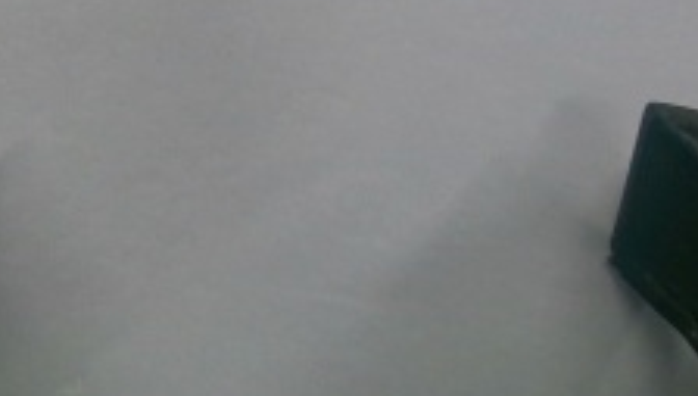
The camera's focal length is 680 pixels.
- In this picture, how far from the camera is pixel (568, 101)?
- The depth is 11.1 cm.
- In this photo, does pixel (278, 160) lie less than 20 cm from the point the shot was taken from? (Y/N)
- Y.
- Can you tell how far pixel (76, 247) is from the camera?
- 9.1 cm.
- Tell me how far it is between pixel (76, 247) and pixel (568, 101).
- Somewhere around 7.8 cm.
- How far is pixel (197, 23) from where the picture was taken?
- About 10.5 cm.
